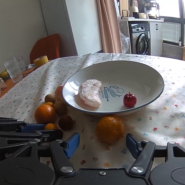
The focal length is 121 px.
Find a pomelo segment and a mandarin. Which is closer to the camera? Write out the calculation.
Pomelo segment: at (90, 95), depth ≈ 23.1 cm
Mandarin: at (110, 129), depth ≈ 15.1 cm
Comparison: 15.1 < 23.1
Closer: mandarin
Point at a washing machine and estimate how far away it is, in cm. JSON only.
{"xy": [143, 42], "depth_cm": 162.8}
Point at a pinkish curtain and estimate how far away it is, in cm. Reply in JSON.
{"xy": [108, 25], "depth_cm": 103.4}
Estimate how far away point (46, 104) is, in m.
0.212
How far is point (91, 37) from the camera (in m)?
1.040
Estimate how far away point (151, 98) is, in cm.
18.3
